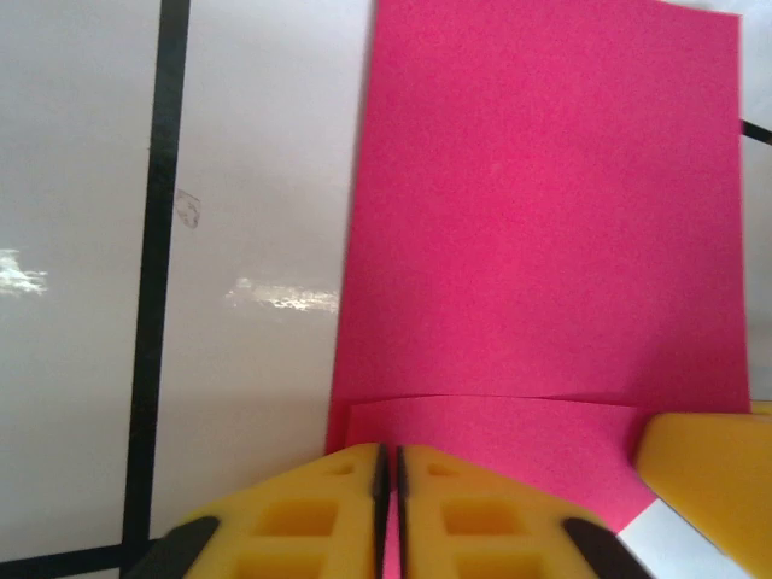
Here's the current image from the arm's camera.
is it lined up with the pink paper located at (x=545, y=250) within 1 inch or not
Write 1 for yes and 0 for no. 0
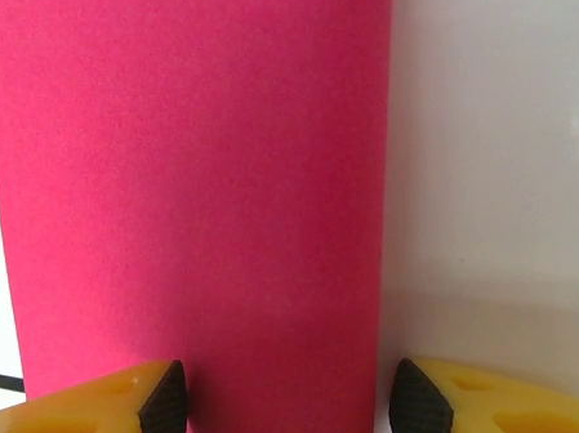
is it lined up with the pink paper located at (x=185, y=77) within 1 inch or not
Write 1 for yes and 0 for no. 0
